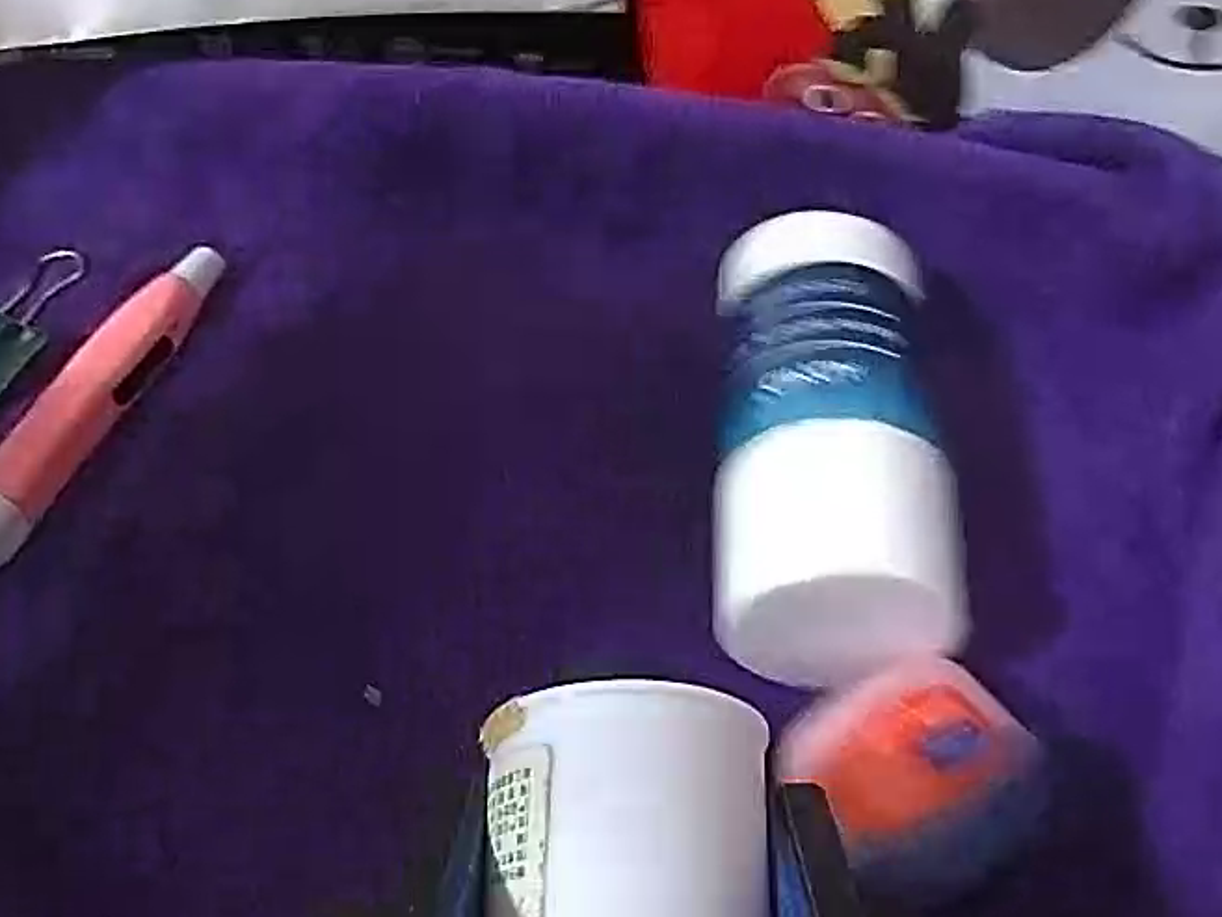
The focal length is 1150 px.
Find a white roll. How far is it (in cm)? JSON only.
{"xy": [627, 789], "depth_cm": 10.2}
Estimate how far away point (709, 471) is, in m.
0.204
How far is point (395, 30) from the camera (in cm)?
24.1
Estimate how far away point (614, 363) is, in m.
0.221
